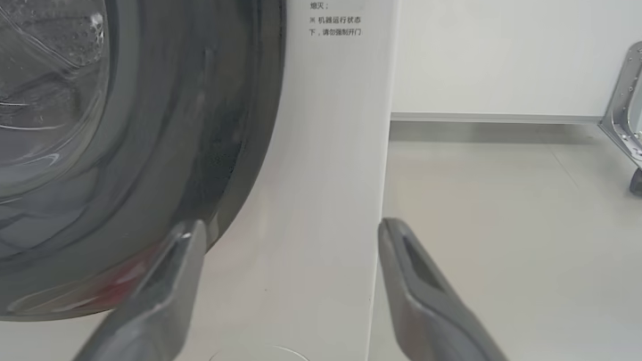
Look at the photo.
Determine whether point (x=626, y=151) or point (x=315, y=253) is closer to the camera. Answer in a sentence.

Point (x=315, y=253) is the nearer one.

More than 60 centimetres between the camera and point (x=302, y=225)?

No

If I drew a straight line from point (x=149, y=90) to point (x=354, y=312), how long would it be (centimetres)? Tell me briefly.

roughly 25.8 centimetres

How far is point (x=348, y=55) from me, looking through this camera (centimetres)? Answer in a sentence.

I'd estimate 26.2 centimetres.

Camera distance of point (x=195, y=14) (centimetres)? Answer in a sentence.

It's 23.2 centimetres away.

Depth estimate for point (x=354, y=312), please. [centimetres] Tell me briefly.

Roughly 39.6 centimetres.

